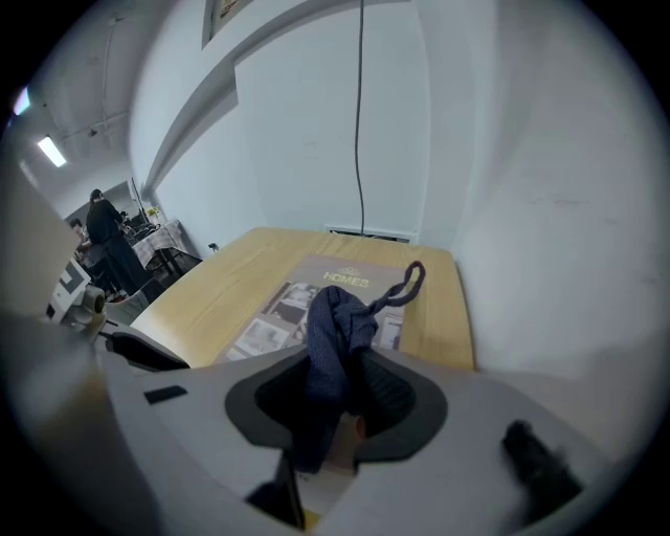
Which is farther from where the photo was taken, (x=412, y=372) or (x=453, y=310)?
(x=453, y=310)

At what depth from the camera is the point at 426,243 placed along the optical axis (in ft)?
1.352

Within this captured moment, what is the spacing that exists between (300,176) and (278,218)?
23.4 cm

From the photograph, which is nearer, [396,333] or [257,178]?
[396,333]

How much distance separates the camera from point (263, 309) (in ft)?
0.624

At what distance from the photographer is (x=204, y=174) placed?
2.936ft

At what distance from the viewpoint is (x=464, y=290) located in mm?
267

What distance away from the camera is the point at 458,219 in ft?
1.103

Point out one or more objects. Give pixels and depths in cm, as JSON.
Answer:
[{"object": "dark blue cloth", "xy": [332, 319], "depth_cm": 10.4}]

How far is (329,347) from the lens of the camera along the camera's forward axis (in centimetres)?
9.0

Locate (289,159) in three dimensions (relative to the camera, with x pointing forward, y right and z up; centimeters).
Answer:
(50.1, -17.0, 38.6)

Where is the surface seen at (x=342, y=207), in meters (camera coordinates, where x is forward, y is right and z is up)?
(0.527, 0.023, 0.200)

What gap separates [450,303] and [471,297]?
68mm

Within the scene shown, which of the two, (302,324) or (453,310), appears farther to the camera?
(453,310)

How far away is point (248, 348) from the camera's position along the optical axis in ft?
0.482

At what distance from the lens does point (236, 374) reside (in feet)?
0.186

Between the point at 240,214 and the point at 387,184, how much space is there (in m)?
0.968

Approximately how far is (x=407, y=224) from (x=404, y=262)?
216 mm
